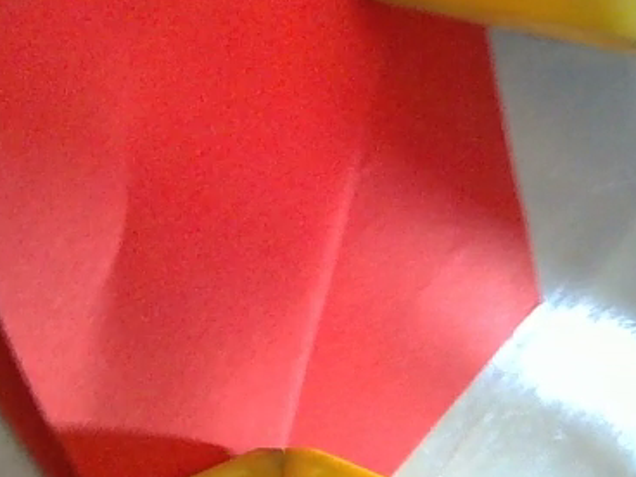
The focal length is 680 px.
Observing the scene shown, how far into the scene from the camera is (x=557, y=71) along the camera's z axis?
0.144 meters

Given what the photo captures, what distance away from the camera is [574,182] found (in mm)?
158

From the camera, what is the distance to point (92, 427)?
8.0cm

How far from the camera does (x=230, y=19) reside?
0.279ft

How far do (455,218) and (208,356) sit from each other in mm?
57

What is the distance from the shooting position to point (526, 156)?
5.53 inches

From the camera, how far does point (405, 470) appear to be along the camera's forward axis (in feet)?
0.419

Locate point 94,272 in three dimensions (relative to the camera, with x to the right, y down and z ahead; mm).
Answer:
(-26, 4, 77)

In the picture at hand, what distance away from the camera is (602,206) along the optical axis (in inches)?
6.69

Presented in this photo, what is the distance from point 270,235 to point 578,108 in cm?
9.0

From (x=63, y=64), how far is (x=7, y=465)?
0.146ft

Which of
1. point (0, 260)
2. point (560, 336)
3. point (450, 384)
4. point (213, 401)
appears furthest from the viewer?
point (560, 336)

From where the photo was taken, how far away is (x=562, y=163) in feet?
0.497

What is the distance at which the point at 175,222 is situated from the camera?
84mm

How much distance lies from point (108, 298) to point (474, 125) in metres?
0.076

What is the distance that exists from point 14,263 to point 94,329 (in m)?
0.013

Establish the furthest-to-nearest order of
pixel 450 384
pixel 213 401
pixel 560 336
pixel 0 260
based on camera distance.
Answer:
pixel 560 336 > pixel 450 384 > pixel 213 401 > pixel 0 260

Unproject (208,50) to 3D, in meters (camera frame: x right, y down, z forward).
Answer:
(-0.014, -0.023, 0.083)

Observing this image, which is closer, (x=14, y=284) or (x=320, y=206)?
(x=14, y=284)

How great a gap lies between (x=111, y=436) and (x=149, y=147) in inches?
1.40

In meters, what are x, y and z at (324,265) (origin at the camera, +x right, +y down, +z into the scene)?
(0.001, 0.004, 0.104)

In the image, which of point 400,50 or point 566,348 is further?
point 566,348

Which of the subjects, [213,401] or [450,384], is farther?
[450,384]
